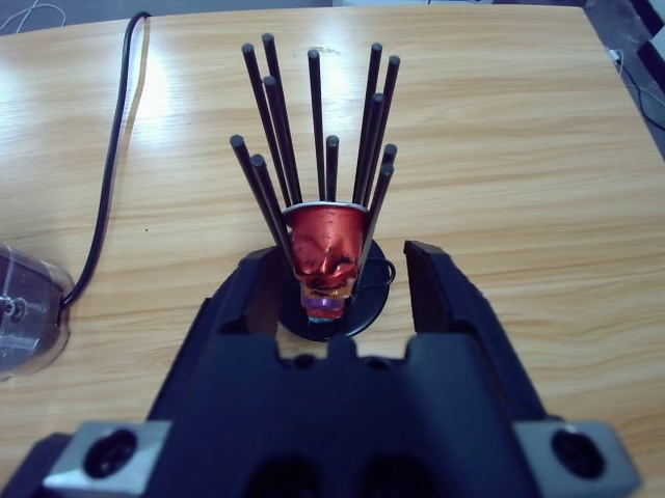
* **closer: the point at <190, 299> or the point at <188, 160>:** the point at <190, 299>
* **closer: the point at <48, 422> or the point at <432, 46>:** the point at <48, 422>
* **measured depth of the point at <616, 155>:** 0.341 m
